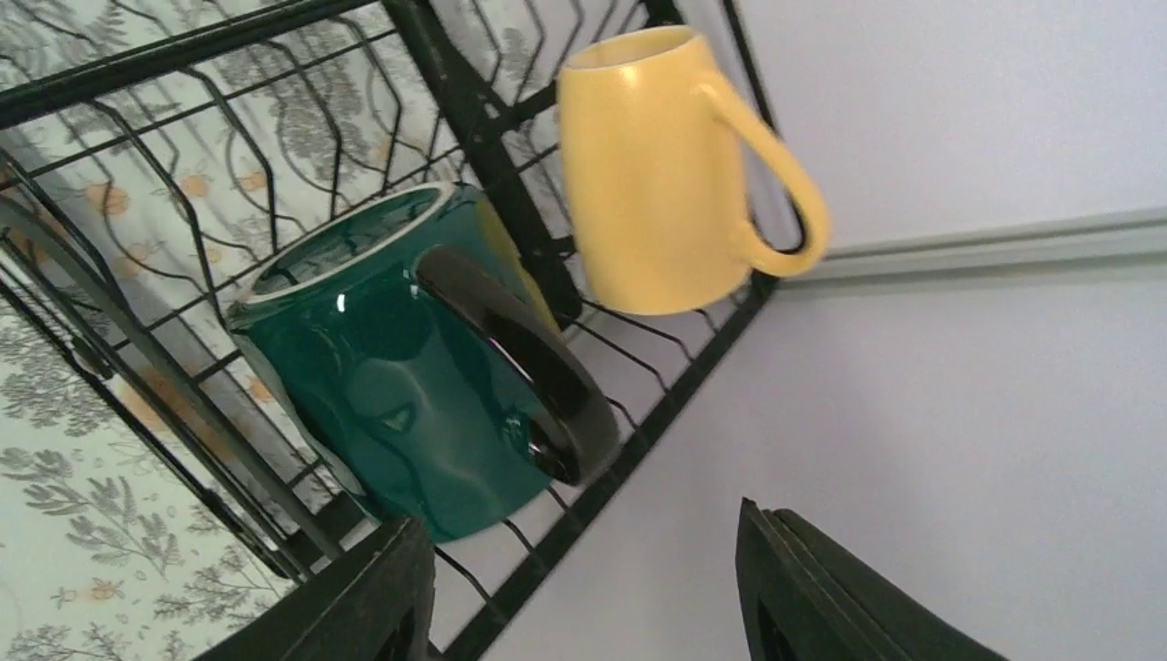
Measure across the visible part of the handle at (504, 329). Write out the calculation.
Real size ~ 6.7 cm
Endpoints: (453, 249), (596, 472)
Size in the image = sqrt((596 - 453)**2 + (472 - 249)**2) = 265 px
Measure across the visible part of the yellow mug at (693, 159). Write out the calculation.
Real size ~ 8.6 cm
Endpoints: (567, 202), (772, 133)
Size in the image = sqrt((772 - 567)**2 + (202 - 133)**2) = 216 px
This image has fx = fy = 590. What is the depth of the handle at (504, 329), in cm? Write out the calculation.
Distance from the camera = focal length * real size / size in the image = 590 * 6.7 / 265 = 14.9 cm
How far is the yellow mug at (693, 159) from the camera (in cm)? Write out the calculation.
Distance from the camera = focal length * real size / size in the image = 590 * 8.6 / 216 = 23.5 cm
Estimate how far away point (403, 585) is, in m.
0.082
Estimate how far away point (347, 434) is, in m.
0.162
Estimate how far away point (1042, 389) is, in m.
0.310
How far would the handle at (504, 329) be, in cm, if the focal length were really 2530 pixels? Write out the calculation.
Distance from the camera = focal length * real size / size in the image = 2530 * 6.7 / 265 = 64.0 cm
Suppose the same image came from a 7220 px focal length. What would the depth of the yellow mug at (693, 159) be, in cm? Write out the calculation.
Distance from the camera = focal length * real size / size in the image = 7220 * 8.6 / 216 = 287.5 cm
